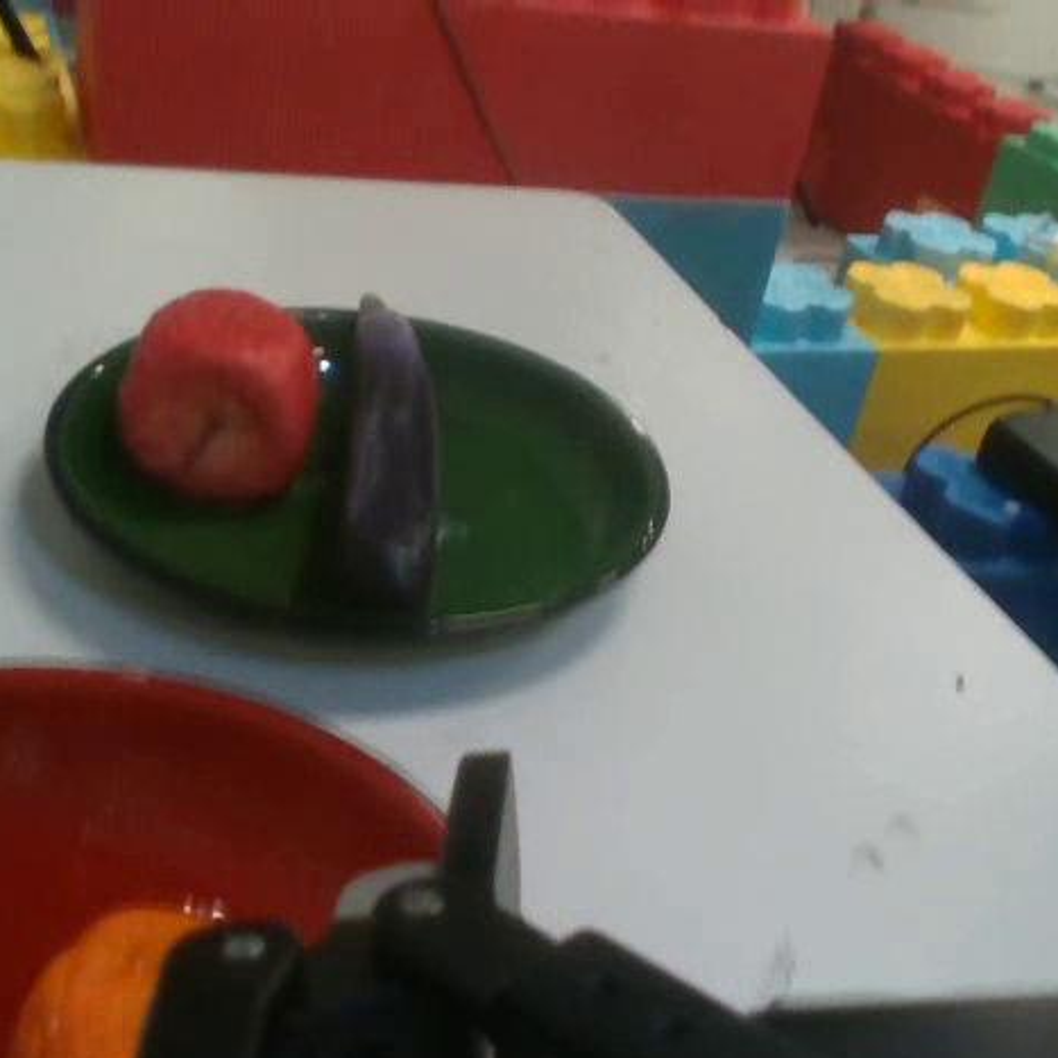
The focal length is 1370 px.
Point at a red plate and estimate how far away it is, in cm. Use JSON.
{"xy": [16, 803], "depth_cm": 35.8}
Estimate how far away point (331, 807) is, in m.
0.357
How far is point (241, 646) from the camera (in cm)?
44.4
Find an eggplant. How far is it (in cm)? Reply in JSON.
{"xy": [393, 470], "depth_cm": 47.6}
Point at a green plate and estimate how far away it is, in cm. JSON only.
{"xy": [553, 485], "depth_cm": 54.8}
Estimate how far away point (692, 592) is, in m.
0.517
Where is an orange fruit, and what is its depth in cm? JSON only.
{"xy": [82, 1020], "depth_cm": 26.3}
